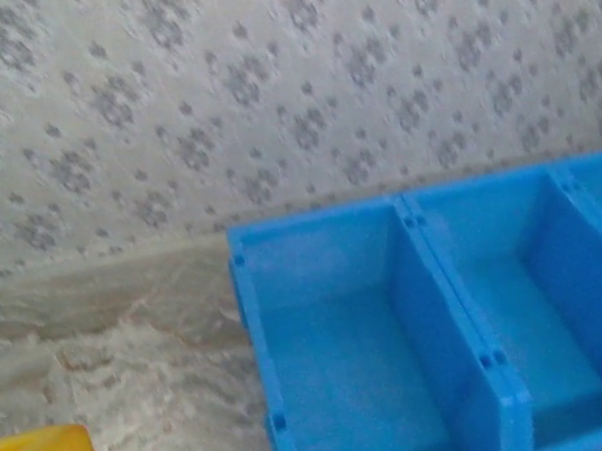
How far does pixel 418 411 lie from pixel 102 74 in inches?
15.34

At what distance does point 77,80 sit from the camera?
0.447 meters

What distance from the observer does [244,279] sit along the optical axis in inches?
15.32

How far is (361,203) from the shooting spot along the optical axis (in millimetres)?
437

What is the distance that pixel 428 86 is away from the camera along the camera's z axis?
53.9 cm

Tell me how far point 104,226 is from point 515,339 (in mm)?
433

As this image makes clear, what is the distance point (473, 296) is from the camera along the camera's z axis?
0.495 meters

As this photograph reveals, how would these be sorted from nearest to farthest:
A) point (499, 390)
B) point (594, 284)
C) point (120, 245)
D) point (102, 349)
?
point (499, 390), point (594, 284), point (102, 349), point (120, 245)

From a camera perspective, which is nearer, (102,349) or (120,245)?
(102,349)

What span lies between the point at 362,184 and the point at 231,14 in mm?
251

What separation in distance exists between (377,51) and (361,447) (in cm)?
36.0

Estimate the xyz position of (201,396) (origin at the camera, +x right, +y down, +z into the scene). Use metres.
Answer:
(-0.086, 0.149, 0.442)

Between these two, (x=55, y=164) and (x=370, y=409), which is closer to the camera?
(x=370, y=409)

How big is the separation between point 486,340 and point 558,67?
1.229ft

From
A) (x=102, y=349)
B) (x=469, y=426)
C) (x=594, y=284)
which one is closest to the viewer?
(x=469, y=426)

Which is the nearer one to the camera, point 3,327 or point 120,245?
point 3,327

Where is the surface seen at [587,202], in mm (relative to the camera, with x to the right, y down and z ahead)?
(249, -20, 429)

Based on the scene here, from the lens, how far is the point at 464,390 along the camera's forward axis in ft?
1.180

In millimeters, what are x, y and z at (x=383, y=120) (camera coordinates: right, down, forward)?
(90, -113, 555)

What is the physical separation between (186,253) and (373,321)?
215 millimetres

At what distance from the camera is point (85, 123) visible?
474 mm

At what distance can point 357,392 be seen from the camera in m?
0.435

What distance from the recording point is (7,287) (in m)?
0.537
